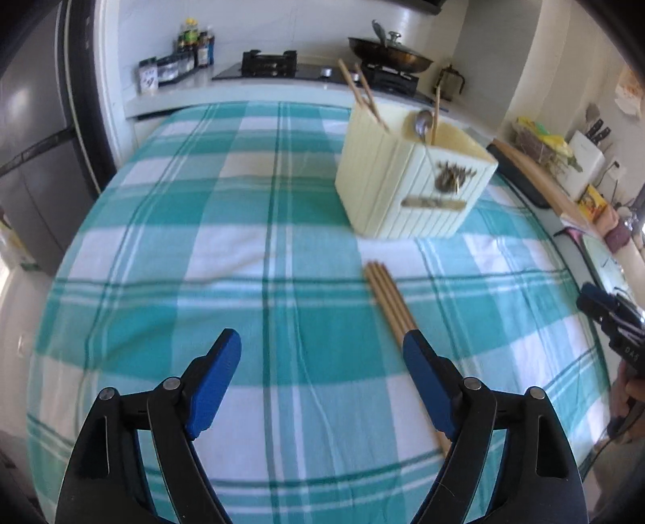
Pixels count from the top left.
sensor-to-point (274, 125) distance: 44.4 cm
sensor-to-point (244, 103) distance: 49.9 cm
sensor-to-point (388, 337) distance: 21.1 cm
sensor-to-point (392, 169) distance: 20.7 cm
